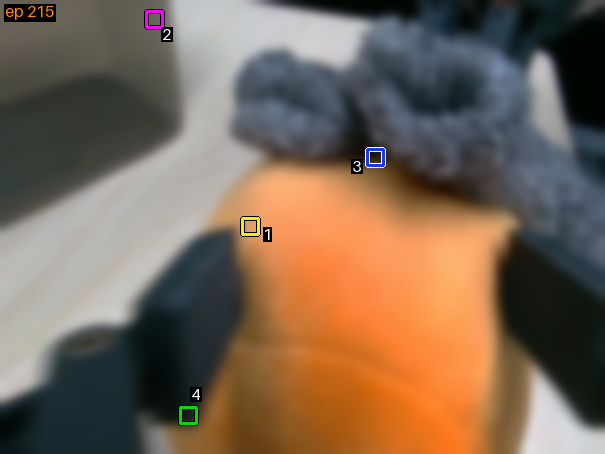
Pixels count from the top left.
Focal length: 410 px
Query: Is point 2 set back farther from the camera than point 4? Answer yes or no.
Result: Yes
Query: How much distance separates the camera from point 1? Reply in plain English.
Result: 9.8 centimeters, roughly.
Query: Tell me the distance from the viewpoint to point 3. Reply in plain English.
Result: It's roughly 11.7 centimeters from the lens.
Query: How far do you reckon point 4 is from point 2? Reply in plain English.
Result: Roughly 24.2 centimeters in a straight line.
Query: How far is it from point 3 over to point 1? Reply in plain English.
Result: Close to 4.3 centimeters.
